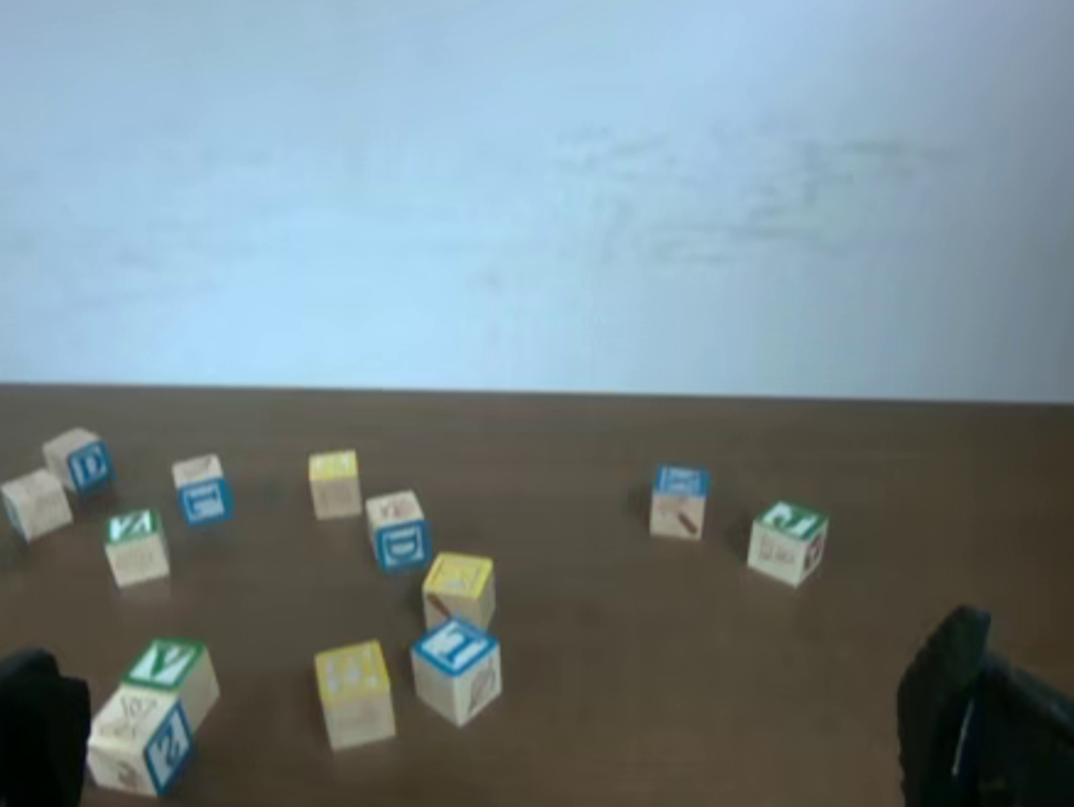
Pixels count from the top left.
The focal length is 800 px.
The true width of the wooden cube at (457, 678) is 0.043 m.
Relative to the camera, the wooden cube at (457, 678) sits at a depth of 0.356 m.
